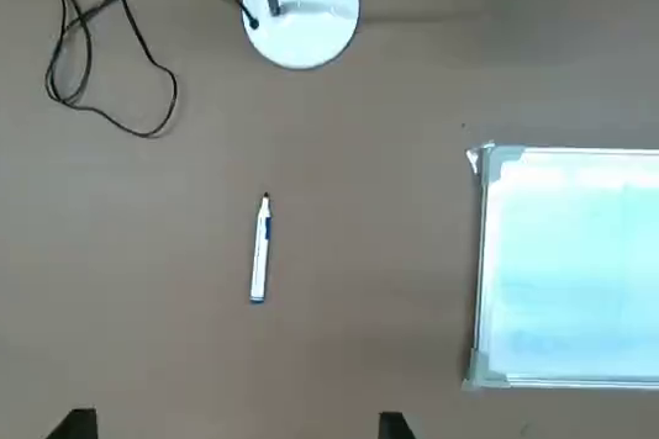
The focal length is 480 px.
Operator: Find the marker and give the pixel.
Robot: column 261, row 248
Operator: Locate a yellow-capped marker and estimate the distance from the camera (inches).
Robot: Yellow-capped marker not visible
